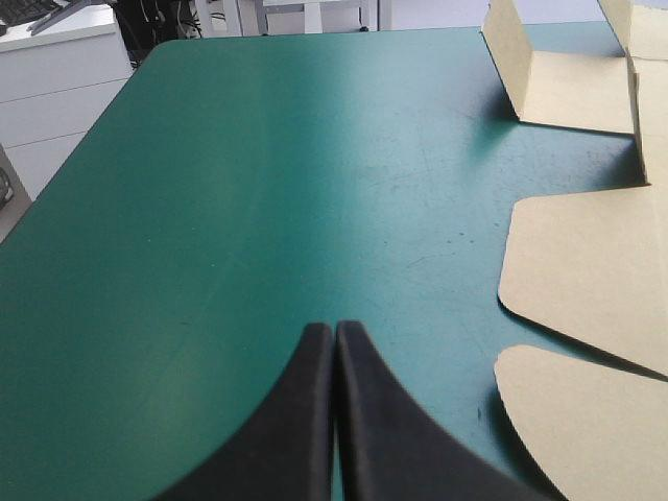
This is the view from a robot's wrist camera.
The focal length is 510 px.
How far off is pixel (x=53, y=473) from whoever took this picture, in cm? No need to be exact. That's 27 cm.
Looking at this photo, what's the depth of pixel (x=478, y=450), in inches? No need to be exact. It's 11 in away.
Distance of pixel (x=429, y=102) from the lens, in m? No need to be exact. I'd estimate 0.56 m.
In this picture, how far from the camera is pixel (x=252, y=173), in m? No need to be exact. 0.47 m.
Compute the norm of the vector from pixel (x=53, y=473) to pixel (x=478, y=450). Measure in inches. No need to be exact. Roughly 9 in.
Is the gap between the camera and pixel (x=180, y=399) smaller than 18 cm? no
